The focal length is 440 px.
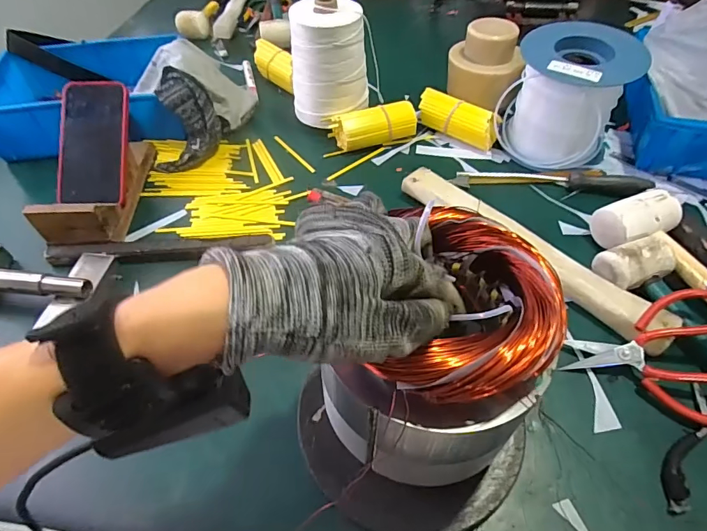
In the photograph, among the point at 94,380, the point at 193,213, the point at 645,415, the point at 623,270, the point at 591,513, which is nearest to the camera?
the point at 94,380

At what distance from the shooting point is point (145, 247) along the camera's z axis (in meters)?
0.513

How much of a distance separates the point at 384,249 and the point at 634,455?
33.1cm

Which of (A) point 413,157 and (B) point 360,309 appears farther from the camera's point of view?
(A) point 413,157

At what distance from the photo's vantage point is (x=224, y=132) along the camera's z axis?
67.1 centimetres

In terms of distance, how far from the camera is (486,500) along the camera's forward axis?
0.347 meters

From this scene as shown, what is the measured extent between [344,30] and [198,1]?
28.05 inches

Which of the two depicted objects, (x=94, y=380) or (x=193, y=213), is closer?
(x=94, y=380)

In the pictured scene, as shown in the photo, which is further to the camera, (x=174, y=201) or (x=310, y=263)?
(x=174, y=201)

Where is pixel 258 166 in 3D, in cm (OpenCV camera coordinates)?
(-13.7, -14.3, 63.5)

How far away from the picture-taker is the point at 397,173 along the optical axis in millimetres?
621

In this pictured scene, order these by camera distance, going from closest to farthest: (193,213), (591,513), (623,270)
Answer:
(591,513) → (623,270) → (193,213)

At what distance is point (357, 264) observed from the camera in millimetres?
195

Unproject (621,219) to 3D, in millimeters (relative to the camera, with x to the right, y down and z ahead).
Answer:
(294, -51, 481)

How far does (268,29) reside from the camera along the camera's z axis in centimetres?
81.7

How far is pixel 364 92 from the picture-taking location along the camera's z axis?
2.211 ft

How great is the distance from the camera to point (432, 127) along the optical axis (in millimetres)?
675

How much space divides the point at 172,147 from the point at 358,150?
0.284 metres

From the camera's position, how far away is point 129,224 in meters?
0.559

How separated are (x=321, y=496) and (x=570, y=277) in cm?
33.0

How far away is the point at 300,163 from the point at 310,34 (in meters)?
0.170

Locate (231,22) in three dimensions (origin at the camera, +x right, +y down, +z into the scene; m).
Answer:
(-0.241, -0.479, 0.865)

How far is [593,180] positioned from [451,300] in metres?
0.434
